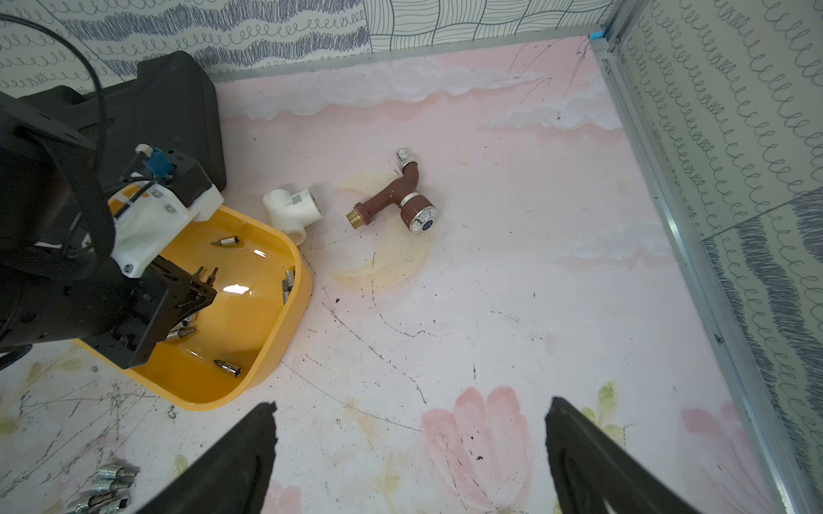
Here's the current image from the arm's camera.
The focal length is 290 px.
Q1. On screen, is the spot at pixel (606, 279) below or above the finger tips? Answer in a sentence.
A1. In the photo, the spot at pixel (606, 279) is above the finger tips.

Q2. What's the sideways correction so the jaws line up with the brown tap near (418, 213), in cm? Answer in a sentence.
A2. The lateral offset of the brown tap from the gripper fingertips is 1.0 centimeters to the right.

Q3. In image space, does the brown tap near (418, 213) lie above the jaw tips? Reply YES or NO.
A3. YES.

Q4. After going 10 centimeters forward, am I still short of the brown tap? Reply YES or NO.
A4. YES

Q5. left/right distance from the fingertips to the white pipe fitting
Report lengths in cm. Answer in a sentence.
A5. Measured sideways from the fingers, the position of the white pipe fitting is 13.4 centimeters to the left.

